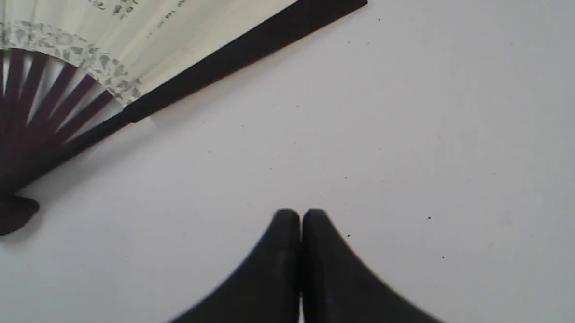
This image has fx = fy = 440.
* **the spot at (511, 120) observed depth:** 0.323 m
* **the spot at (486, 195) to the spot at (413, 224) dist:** 0.058 m
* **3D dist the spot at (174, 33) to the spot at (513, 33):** 0.256 m
